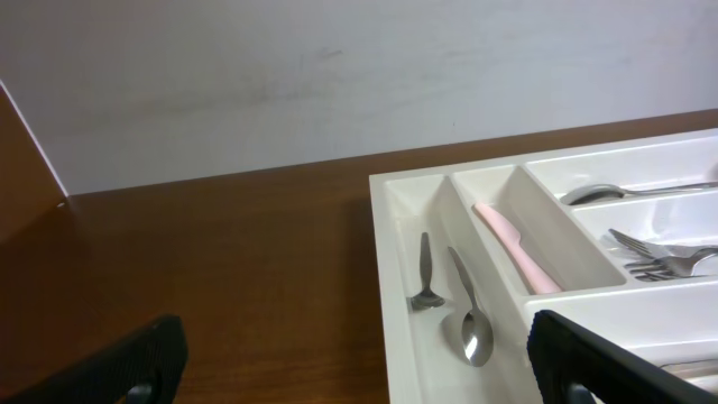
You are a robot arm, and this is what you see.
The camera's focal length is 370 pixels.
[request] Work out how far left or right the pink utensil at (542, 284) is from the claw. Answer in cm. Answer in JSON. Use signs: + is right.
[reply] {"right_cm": 15.3}
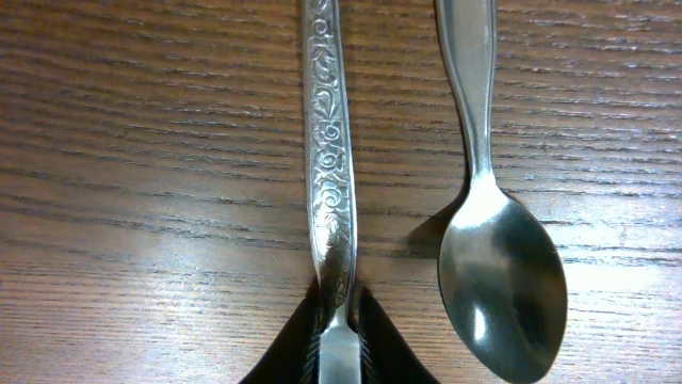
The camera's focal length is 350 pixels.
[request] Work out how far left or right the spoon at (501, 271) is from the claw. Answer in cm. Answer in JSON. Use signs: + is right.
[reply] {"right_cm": 3.8}
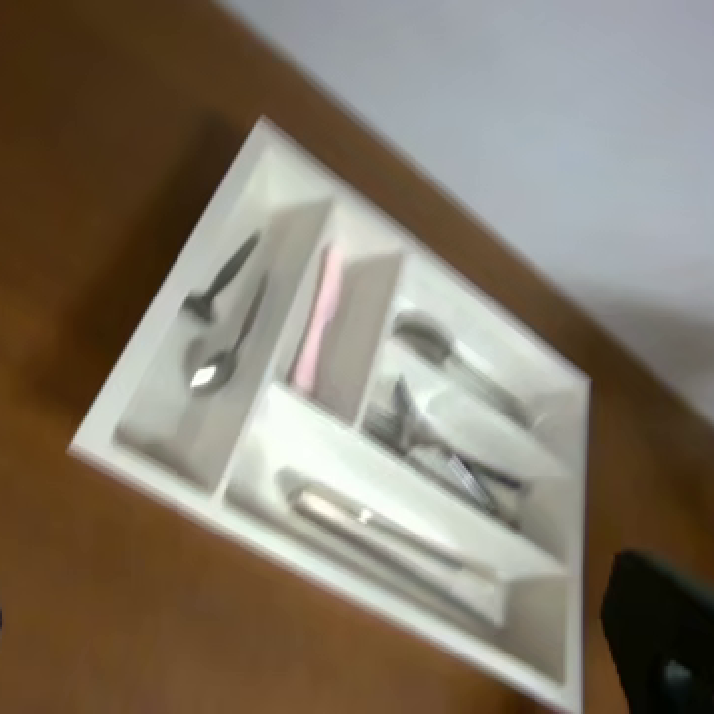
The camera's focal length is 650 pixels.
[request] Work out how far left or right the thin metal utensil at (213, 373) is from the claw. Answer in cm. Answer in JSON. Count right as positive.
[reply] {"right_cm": -6.7}
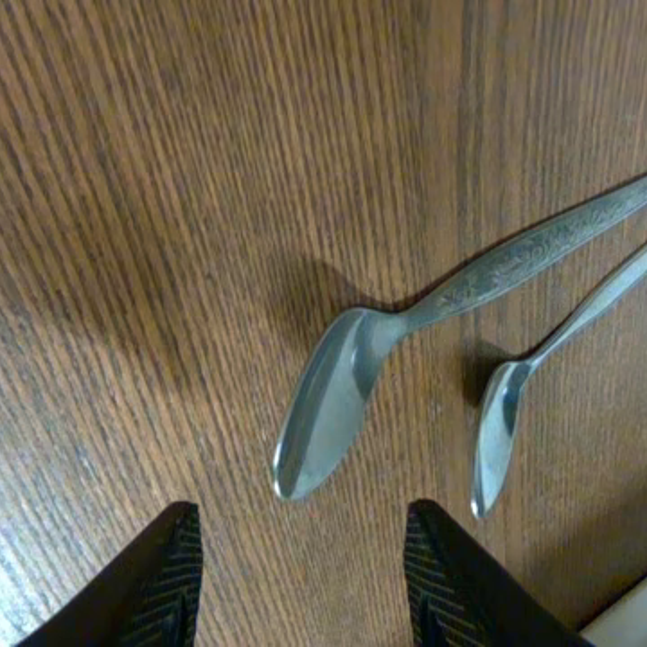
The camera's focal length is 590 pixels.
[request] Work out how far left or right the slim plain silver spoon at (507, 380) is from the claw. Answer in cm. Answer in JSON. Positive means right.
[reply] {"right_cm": 5.1}
